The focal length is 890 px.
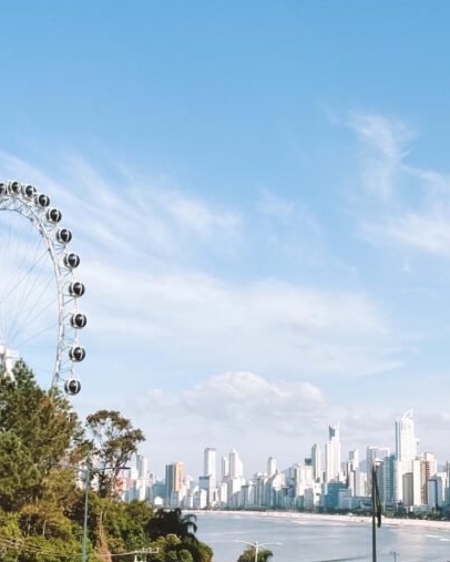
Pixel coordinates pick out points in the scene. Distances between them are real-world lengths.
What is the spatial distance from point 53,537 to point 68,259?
61.1 ft

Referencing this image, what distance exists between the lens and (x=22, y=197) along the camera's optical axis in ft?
198

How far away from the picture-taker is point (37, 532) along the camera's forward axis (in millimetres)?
58387

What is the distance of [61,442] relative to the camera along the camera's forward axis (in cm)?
5867

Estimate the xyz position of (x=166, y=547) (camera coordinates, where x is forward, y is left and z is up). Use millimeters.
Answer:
(72263, 4860, -22116)

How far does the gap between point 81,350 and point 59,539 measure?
40.8ft

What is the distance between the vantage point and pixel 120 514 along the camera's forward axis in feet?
231

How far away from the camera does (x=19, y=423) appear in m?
56.2

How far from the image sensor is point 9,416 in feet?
187

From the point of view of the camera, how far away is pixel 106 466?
7420cm

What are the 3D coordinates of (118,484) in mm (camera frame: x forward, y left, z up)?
(75655, 9217, -17616)

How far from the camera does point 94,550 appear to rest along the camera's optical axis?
62157mm

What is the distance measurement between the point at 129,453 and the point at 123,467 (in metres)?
2.01

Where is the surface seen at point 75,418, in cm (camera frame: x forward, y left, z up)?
(6294, 1056, -982)

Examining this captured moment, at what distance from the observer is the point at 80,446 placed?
70126 mm
